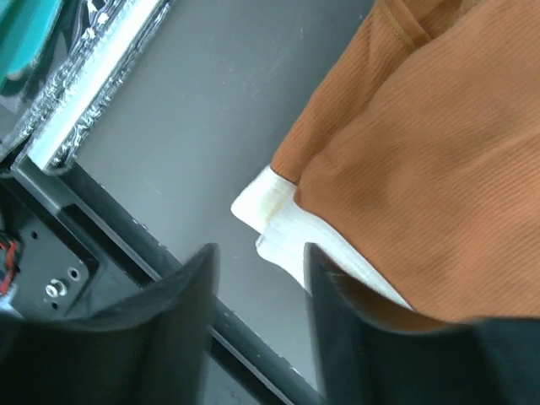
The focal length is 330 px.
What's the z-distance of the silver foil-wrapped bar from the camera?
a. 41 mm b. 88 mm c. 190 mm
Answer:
c.
